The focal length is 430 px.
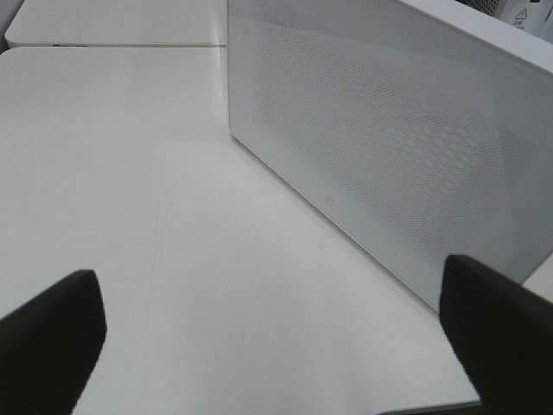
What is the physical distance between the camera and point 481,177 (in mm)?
297

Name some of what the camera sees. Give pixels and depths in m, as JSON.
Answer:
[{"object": "door", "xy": [389, 146], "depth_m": 0.349}]

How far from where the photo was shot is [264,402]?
34.4 cm

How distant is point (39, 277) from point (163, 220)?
12.7 cm

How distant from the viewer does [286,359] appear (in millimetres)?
368

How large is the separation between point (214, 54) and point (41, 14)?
327 millimetres

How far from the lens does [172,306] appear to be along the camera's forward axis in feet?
1.296

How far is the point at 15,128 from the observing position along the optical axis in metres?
0.550

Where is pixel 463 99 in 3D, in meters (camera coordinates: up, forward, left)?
(0.058, 0.281, -0.123)

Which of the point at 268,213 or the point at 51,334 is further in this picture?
the point at 268,213

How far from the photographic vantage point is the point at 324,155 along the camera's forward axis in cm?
42.0

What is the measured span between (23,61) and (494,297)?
734 mm

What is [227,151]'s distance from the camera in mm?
539

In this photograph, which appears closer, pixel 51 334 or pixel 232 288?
pixel 51 334

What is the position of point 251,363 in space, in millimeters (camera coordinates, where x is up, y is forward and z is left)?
(-148, 363, 20)

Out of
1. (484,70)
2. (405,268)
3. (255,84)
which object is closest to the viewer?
(484,70)

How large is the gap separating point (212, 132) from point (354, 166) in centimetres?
23.6

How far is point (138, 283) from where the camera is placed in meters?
0.410
